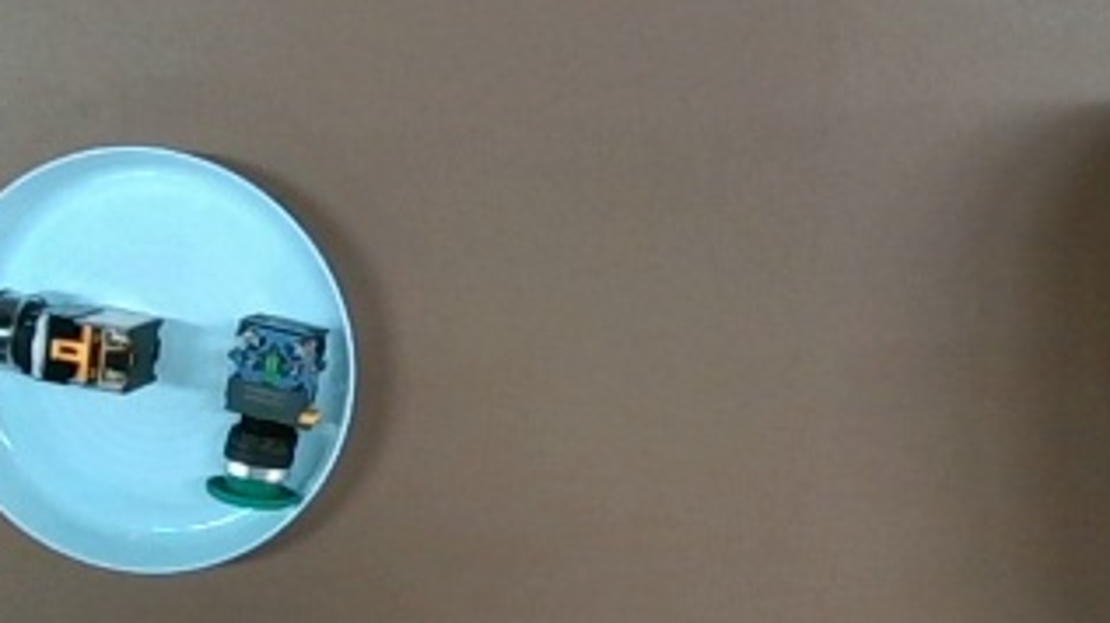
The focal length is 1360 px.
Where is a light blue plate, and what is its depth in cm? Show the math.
Position in the image: (159, 232)
Edges: (141, 148), (141, 572)
Span in pixels = 572 - 148 = 424 px
Real span ≈ 18.4 cm
Depth = focal length * real span / span in pixels = 1360 * 18.4 / 424 = 59.0 cm
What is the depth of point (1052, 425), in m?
0.579
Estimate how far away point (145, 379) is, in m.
0.578
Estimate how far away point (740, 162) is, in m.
0.570
